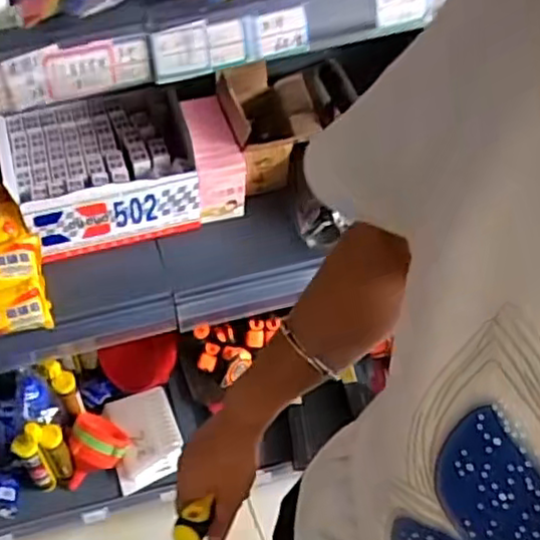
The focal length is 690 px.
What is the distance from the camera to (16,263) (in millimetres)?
890

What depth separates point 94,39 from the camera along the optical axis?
0.620 metres

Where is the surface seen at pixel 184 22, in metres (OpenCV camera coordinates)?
(-0.080, -0.214, 0.643)

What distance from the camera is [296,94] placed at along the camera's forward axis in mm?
1175

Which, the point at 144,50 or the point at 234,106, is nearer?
the point at 144,50

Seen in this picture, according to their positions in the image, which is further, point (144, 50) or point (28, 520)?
point (28, 520)

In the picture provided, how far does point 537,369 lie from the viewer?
0.830ft

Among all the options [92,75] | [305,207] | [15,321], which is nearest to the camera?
[92,75]

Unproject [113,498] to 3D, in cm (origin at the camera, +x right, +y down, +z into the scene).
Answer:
(-31.7, 46.3, 132.3)

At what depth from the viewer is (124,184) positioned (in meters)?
0.929

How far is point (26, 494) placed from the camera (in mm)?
1285

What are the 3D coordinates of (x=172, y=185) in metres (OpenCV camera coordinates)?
(-0.137, -0.112, 0.953)

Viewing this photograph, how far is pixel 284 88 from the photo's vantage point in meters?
1.138

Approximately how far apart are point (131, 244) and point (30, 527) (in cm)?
68.3

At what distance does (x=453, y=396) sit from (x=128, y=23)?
0.483m

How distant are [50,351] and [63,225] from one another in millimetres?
176

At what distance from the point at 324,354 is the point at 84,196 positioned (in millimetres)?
516

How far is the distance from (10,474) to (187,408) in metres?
0.392

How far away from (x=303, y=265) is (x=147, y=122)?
30.8cm

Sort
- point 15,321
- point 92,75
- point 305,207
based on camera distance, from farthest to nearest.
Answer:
1. point 305,207
2. point 15,321
3. point 92,75

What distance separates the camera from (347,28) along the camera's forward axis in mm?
687

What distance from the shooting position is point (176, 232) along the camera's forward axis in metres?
1.026

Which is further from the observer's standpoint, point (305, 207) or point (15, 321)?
point (305, 207)
